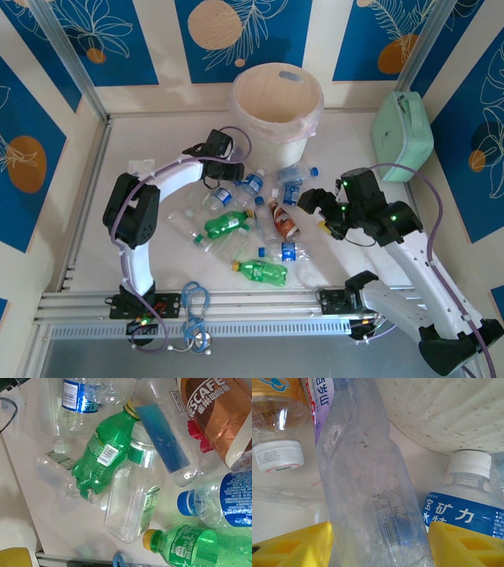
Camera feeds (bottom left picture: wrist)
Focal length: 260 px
Shift needed to aim at the brown bottle near [222, 410], excluding any forward motion?
Options: 2.5 inches to the left, 0.8 inches up | 2.5 inches to the right, 0.8 inches up
2.5 inches to the right, 0.8 inches up
What direction, left or right, puts the gripper in line with the green bottle near [212, 558]?
Options: right | left
right
How far must you still advance to be level with the green bottle near [212, 558]?
Options: 2.8 inches | 5.3 inches | 1.5 inches
5.3 inches
How far does the arm still need to advance before the fingertips are even with the brown bottle near [222, 410]?
Options: 3.5 inches | 5.8 inches
5.8 inches
